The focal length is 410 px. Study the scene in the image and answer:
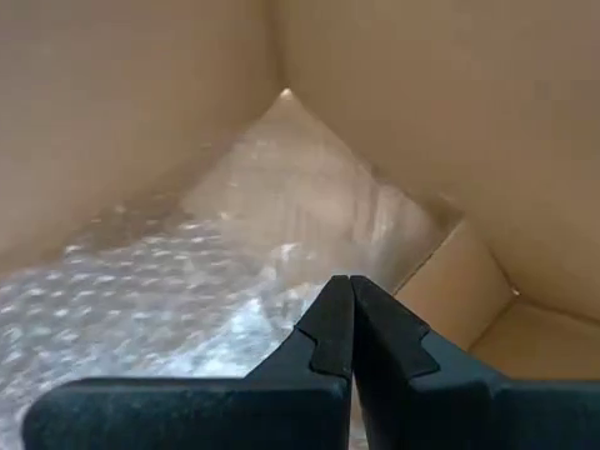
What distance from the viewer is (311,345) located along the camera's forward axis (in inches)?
2.65

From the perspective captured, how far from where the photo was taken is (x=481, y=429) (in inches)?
1.50

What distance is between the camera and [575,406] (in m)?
0.034

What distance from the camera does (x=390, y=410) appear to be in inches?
2.67

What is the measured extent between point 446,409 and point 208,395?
0.093 feet

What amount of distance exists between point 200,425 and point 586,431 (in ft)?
0.112

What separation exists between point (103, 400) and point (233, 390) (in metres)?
0.011

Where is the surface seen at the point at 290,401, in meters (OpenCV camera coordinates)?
(-0.001, 0.015, 0.034)

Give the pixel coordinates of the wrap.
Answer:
(228, 303)

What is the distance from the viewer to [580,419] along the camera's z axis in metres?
0.034

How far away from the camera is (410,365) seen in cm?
6.1

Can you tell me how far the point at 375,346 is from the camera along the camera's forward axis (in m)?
0.075

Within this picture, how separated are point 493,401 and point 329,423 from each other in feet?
0.050

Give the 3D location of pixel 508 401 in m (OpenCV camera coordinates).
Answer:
(0.018, 0.015, 0.034)

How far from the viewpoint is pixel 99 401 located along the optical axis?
1.38 inches
